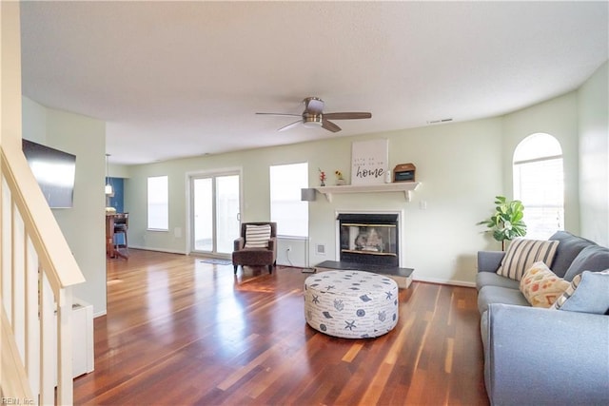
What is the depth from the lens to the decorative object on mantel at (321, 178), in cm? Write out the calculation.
Edge pixels: (320, 168), (322, 186)
True span across the view ≈ 33.0 cm
Span in pixels = sqrt((322 - 320)^2 + (186 - 168)^2) = 18 px
Focal length ≈ 290 px
Depth = focal length * true span / span in pixels = 290 * 33.0 / 18 = 531.7 cm
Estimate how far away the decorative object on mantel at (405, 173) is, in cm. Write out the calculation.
Edge pixels: (392, 172), (415, 172)
True span across the view ≈ 35.1 cm
Span in pixels = 415 - 392 = 23 px
Depth = focal length * true span / span in pixels = 290 * 35.1 / 23 = 442.6 cm
